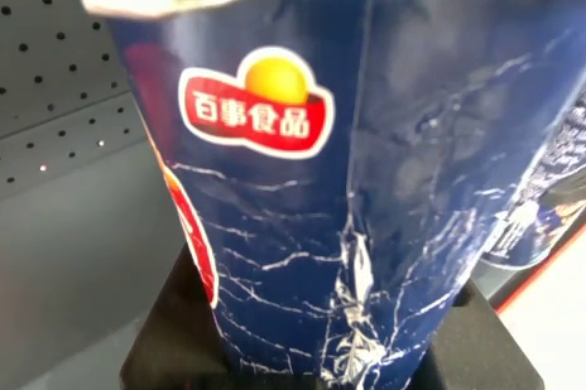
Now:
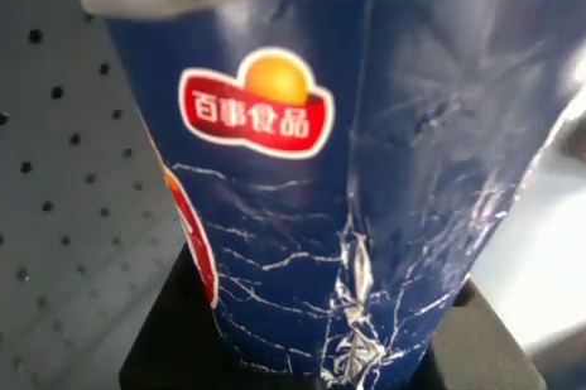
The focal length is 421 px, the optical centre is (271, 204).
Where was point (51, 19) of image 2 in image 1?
out of view
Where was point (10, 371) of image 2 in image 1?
[115, 116]
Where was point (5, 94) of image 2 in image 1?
out of view
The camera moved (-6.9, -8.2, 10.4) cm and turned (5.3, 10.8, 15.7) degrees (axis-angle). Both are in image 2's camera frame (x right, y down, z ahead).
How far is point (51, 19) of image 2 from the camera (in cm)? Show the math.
Match in image 1: out of view, so can't triangulate
Depth ≈ 16.3 cm
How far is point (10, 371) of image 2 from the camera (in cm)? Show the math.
Match in image 1: (115, 116)
Lens distortion: small
With the camera's turn undone = (115, 116) rotated by (-5.3, -10.8, -15.7) degrees = (5, 210)
Parallax in y = 210 - 371 = -161 px
Pixels from centre = 210 - 204 = 6 px
Depth = (focal length × move down - pixels from centre × move ahead) / parallax = (421 × (-8.2) - 6 × 10.4) / (-161) = (-3452.2 - 62.4) / (-161) = -3514.6 / (-161) = 21.8 cm
